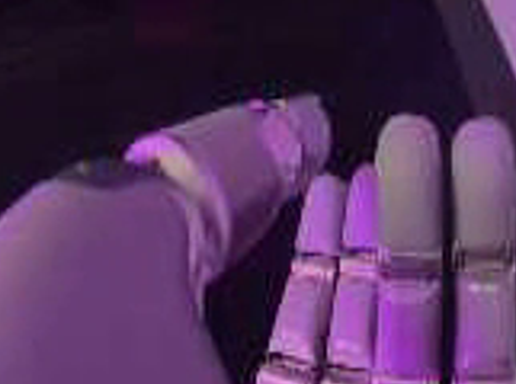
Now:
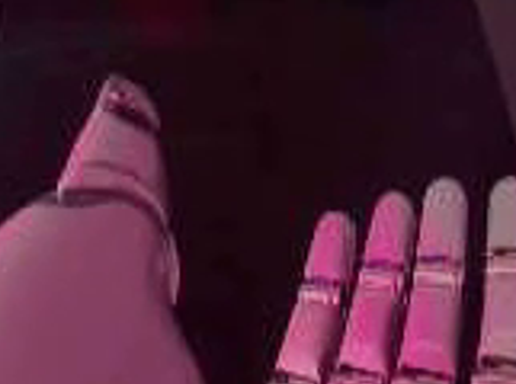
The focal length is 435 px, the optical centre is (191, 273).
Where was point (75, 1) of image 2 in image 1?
[27, 9]
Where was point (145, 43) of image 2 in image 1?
[98, 43]
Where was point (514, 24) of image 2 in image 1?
out of view
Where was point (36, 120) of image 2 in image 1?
out of view
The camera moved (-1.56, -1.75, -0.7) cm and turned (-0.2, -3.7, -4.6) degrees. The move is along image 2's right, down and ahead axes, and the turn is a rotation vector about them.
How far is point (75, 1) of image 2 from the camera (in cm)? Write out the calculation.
In image 1: (27, 9)
Lens distortion: too large to triangulate
Depth ≈ 149.6 cm
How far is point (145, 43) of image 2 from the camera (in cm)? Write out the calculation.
In image 1: (98, 43)
Lens distortion: too large to triangulate
Depth ≈ 117.3 cm
